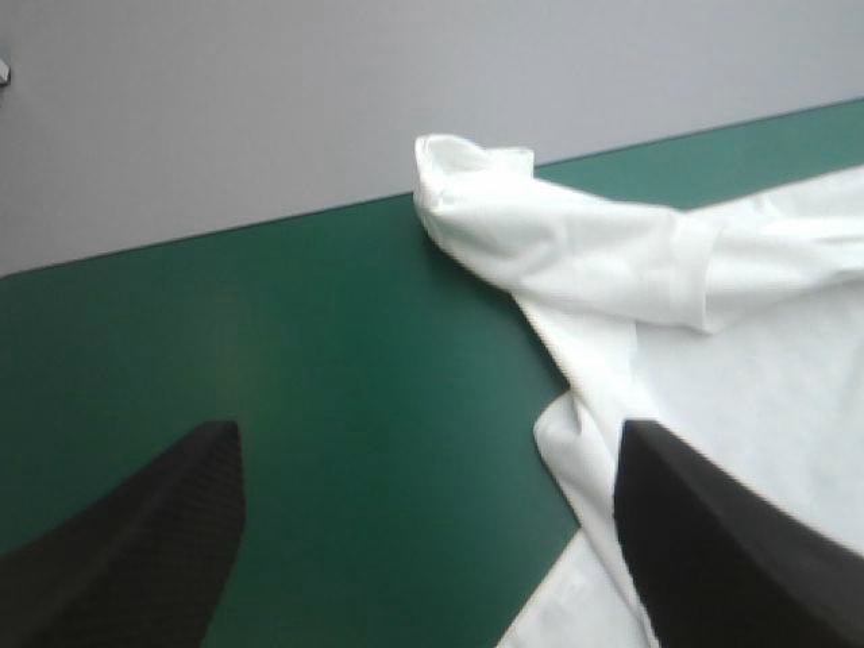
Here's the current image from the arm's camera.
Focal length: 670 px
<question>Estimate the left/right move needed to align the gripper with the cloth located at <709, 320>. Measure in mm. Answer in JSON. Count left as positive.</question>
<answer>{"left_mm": -177}</answer>
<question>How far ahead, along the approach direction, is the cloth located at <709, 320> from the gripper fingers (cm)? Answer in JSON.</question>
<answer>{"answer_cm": 28.1}</answer>
